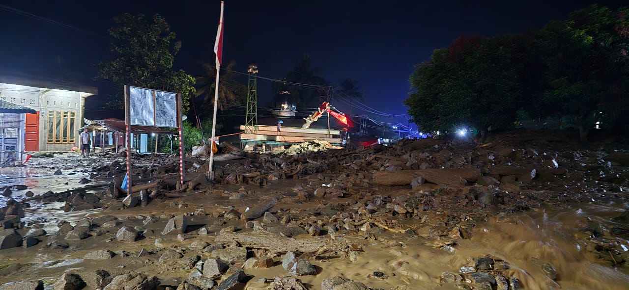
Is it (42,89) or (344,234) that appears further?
(42,89)

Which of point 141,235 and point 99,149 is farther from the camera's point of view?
point 99,149

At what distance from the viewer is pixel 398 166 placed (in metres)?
10.1

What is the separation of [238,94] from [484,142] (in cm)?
2845

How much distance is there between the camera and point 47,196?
23.6 ft

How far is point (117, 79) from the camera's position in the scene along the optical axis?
2283 cm

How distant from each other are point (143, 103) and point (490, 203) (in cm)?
790

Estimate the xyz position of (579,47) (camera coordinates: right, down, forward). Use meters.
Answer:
(9.77, -3.59, 11.61)

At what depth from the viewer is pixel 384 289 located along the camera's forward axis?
2.95m

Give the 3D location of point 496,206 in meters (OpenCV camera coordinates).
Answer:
(3.41, 1.16, 5.91)

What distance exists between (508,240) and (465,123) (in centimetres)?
1171

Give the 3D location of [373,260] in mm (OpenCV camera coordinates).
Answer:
(673, 1324, 3611)

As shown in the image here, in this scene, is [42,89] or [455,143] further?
[42,89]

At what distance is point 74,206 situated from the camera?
20.9ft

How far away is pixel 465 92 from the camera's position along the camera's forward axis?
45.4 feet

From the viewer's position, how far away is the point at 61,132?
23.2 meters

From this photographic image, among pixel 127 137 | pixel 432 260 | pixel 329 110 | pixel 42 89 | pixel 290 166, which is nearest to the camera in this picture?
pixel 432 260

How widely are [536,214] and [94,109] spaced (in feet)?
115

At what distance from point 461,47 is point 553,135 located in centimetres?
549

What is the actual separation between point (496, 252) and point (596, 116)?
12.0m

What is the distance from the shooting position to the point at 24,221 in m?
5.38

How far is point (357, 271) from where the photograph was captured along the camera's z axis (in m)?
3.33

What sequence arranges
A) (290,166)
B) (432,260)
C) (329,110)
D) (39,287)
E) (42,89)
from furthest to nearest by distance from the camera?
(329,110)
(42,89)
(290,166)
(432,260)
(39,287)
